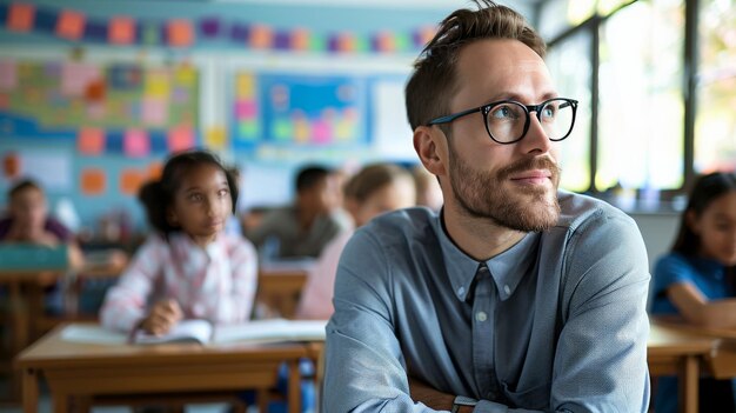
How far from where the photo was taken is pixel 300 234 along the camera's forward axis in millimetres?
4676

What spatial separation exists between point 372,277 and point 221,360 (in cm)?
59

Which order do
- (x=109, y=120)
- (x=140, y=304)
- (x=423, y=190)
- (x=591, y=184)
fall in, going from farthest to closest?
(x=109, y=120)
(x=591, y=184)
(x=423, y=190)
(x=140, y=304)

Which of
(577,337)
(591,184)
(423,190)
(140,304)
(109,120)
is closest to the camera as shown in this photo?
(577,337)

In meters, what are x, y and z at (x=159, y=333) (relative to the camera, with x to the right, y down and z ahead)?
(-0.53, 0.32, 1.86)

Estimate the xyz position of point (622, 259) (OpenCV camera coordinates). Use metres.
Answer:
(0.41, 0.09, 1.19)

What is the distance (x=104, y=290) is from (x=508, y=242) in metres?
4.64

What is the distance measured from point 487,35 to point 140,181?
5.21 metres

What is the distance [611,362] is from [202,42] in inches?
221

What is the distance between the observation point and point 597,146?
5047 mm

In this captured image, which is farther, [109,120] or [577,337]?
[109,120]

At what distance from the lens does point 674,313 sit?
222 cm

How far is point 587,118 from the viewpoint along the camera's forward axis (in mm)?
5152

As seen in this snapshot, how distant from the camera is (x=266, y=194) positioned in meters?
6.26

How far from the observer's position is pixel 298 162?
6316 millimetres

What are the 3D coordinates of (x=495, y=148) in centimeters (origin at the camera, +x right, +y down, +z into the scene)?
(21, -9, 121)

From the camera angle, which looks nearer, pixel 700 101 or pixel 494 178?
pixel 494 178

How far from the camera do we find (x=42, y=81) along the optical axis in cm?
589

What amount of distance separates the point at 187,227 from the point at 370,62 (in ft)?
17.1

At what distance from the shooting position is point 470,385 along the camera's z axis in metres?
1.32

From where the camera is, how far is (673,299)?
2135mm

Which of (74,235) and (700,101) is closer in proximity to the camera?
(700,101)

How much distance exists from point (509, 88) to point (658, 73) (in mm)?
3316
